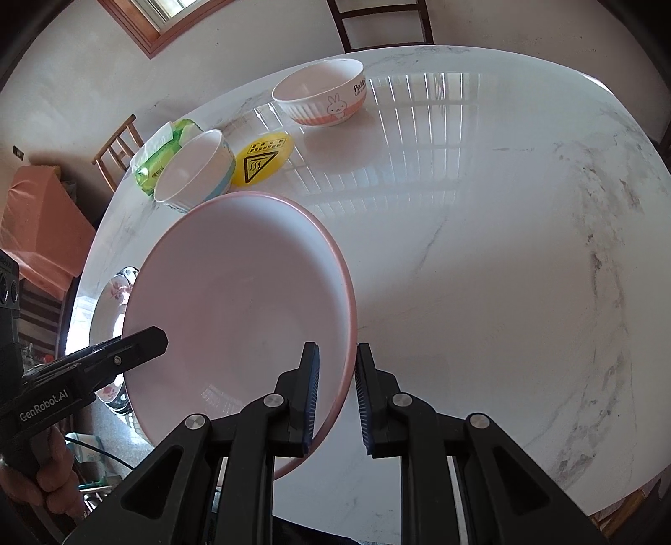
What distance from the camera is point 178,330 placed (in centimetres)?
15.5

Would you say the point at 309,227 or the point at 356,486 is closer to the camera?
the point at 309,227

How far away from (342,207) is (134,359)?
0.670 feet

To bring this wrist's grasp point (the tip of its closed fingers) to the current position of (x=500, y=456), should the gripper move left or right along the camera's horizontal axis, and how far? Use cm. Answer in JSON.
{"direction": "right", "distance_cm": 4.6}

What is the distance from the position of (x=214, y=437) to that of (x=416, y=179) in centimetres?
23.6

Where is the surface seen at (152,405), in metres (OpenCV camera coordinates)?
(-0.118, 0.078, 0.123)

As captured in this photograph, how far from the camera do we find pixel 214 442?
6.1cm

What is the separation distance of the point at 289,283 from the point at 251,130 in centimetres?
32.3

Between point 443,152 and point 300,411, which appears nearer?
point 300,411

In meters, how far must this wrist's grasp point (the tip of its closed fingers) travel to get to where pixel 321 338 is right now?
0.013

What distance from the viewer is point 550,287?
147 millimetres

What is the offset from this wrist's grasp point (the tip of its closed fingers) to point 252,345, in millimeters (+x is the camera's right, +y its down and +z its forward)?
(-55, 3, 32)

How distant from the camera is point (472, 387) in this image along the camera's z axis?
0.482ft

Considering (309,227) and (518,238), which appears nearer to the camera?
(309,227)

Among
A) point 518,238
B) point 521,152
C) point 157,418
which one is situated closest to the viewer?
point 157,418

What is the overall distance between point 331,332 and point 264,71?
1.204 meters

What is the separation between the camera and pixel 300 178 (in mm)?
258

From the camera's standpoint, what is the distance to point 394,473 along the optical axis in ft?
0.465

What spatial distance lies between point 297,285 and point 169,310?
0.095 meters

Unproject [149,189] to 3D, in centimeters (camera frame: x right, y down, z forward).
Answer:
(-34.4, -17.8, 36.5)

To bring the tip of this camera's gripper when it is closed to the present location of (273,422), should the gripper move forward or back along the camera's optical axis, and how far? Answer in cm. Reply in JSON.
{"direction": "back", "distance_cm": 5.8}

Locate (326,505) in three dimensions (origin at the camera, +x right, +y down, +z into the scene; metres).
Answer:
(-0.006, 0.169, 0.145)

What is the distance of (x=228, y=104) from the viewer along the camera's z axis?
0.426m

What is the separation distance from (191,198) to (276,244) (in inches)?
6.90

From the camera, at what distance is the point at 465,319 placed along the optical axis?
164 millimetres

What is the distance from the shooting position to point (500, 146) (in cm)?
19.8

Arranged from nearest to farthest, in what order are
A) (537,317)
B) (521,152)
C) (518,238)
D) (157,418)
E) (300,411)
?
(300,411) < (157,418) < (537,317) < (518,238) < (521,152)
